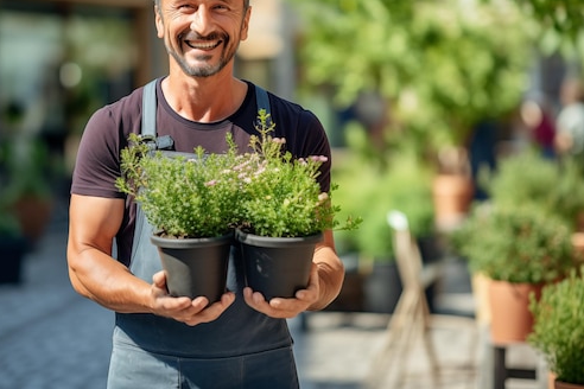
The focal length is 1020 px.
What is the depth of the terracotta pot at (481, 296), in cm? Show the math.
Edges: (480, 272), (481, 325)
Real size ~ 25.2 cm
Size in pixels = sqrt((481 - 480)**2 + (325 - 272)**2) = 53 px
Depth = focal length * real size / size in pixels = 1020 * 25.2 / 53 = 485.0 cm
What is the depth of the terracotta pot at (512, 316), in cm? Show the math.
Edges: (505, 281), (505, 344)
Real size ~ 27.2 cm
Size in pixels = 344 - 281 = 63 px
Depth = focal length * real size / size in pixels = 1020 * 27.2 / 63 = 440.4 cm
